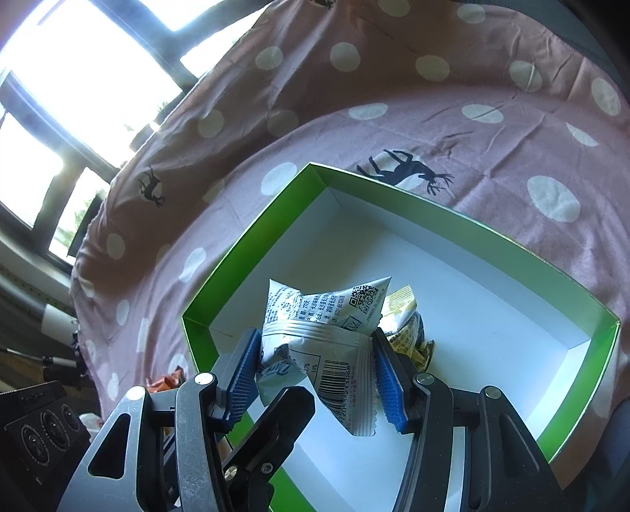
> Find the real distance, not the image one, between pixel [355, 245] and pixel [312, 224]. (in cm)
Approximately 5 centimeters.
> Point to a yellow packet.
[402, 320]
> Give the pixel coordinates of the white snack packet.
[335, 347]
